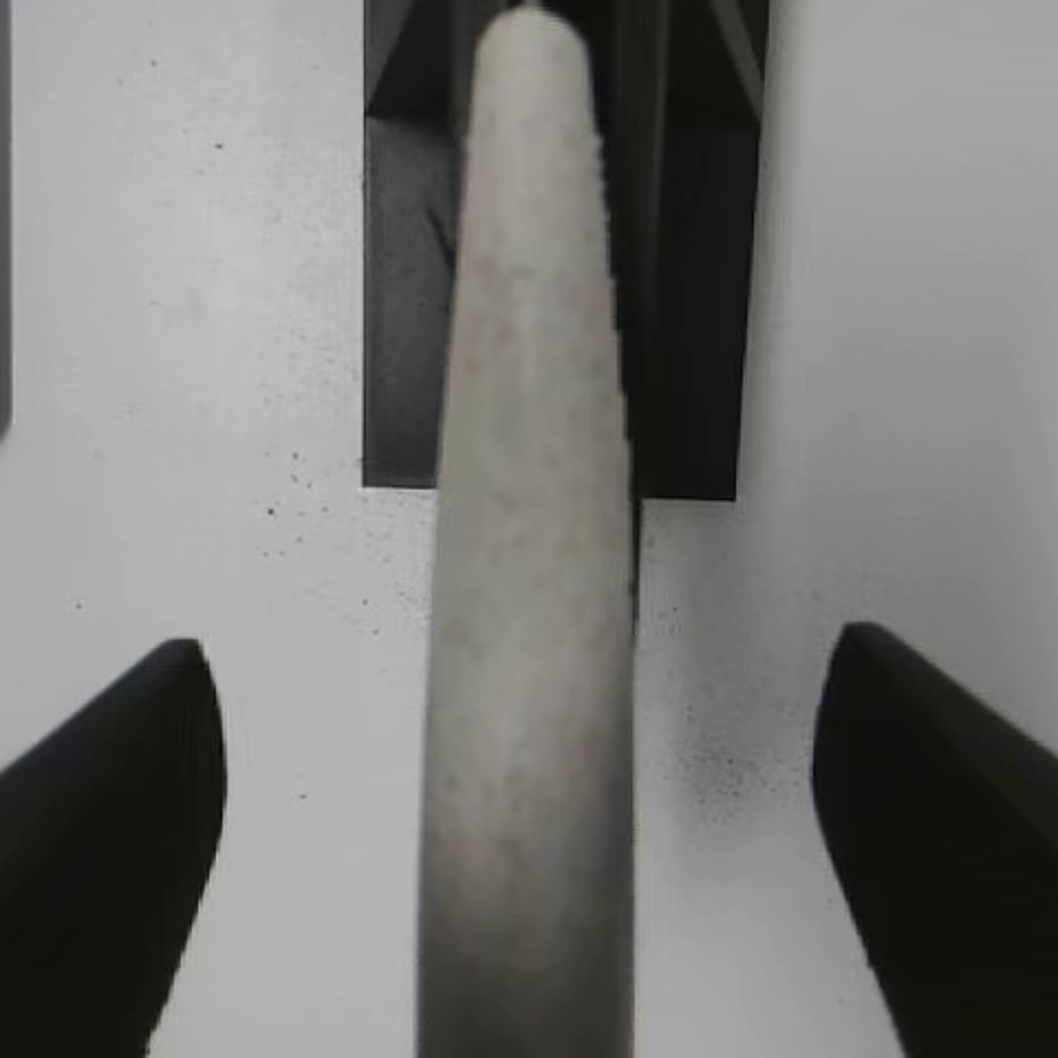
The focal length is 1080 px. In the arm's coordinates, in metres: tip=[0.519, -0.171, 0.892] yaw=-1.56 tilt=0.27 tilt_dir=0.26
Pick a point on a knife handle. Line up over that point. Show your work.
Knife handle: at (525, 662)
Where the gripper would land: (527, 714)
Error right in the picture: about 0.002 m
Error up in the picture: about 0.016 m
Picture right, in the arm's axes = (cos(yaw), sin(yaw)) = (cos(-1.56), sin(-1.56)) = (0.011, -1.000)
Picture up, in the arm's axes = (-sin(yaw), cos(yaw)) = (1.000, 0.011)
Move = error right * picture right + error up * picture up = 0.002 * (0.011, -1.000) + 0.016 * (1.000, 0.011) = (0.016, -0.002) m
New position = tip + move = (0.519, -0.171) + (0.016, -0.002) = (0.535, -0.173) m
Length of the move = sqrt(0.016^2 + (-0.002)^2) = 0.016 m
Lined up before the move (within 0.02 m)? 0.016 < 0.02, so yes
